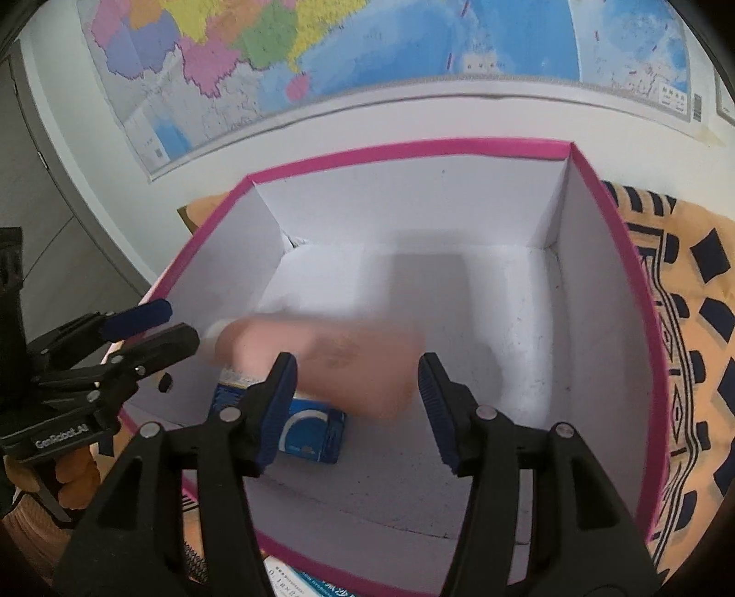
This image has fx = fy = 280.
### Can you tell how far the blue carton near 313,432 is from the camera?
~15.9 centimetres.

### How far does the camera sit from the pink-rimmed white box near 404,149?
~19.1 centimetres.

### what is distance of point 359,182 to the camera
~22.8 centimetres.

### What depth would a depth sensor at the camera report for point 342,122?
~26.4 centimetres.

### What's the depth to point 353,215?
~26.2 centimetres.

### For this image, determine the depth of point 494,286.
~21.0 centimetres.

